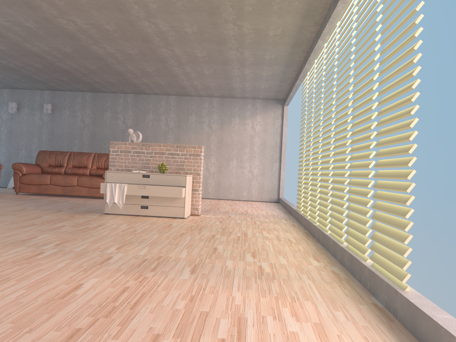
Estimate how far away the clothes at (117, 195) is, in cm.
532.1
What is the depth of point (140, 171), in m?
5.664
